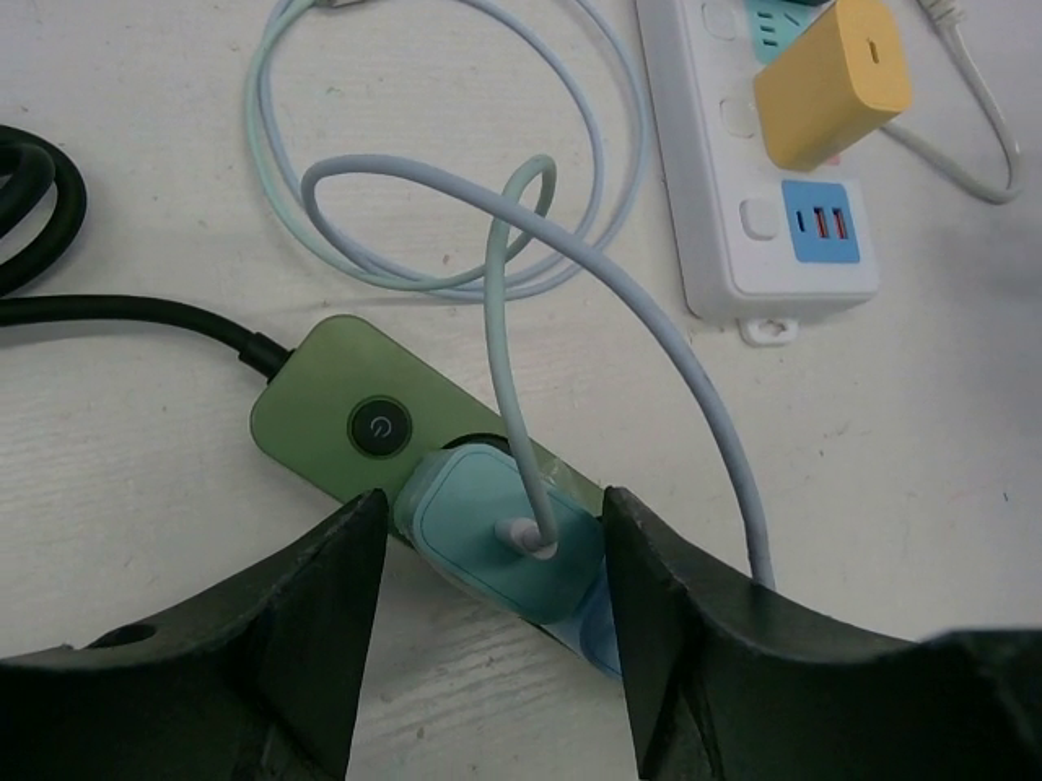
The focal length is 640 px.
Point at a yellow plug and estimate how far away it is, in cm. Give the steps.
Pixel: (837, 85)
Opposite edges: (799, 37), (863, 135)
Apparent size = sqrt((863 - 799)^2 + (135 - 37)^2) = 117 px
Real size ≈ 4.2 cm
Depth = focal length * real size / apparent size = 640 * 4.2 / 117 = 23.0 cm
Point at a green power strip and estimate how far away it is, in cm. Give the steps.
Pixel: (352, 414)
Opposite edges: (327, 492), (420, 361)
Apparent size = sqrt((420 - 327)^2 + (492 - 361)^2) = 161 px
Real size ≈ 4.3 cm
Depth = focal length * real size / apparent size = 640 * 4.3 / 161 = 17.1 cm
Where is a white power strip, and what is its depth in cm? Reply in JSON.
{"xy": [772, 239], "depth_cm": 23.5}
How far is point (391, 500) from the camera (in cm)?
16.8
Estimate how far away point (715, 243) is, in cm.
22.9
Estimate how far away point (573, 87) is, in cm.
25.0
